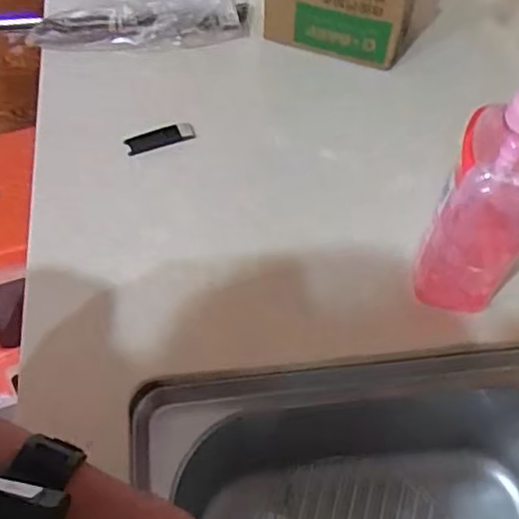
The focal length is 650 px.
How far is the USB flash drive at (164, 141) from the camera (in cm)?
70.0
